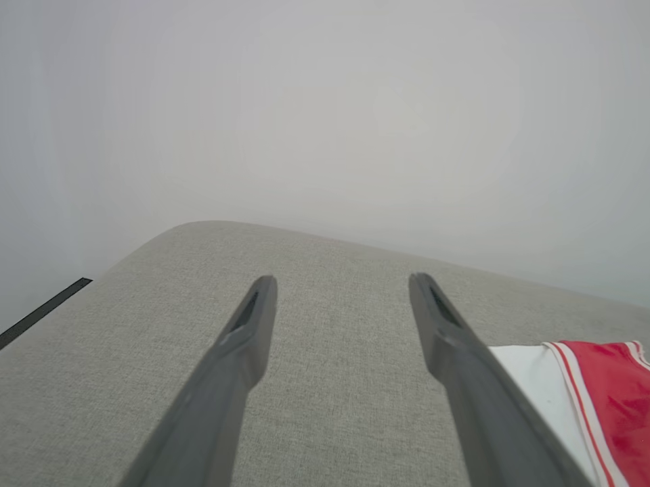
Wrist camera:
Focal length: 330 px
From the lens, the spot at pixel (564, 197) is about 0.558 meters away.
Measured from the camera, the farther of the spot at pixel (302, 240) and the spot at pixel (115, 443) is the spot at pixel (302, 240).
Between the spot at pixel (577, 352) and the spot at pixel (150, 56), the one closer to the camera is the spot at pixel (577, 352).
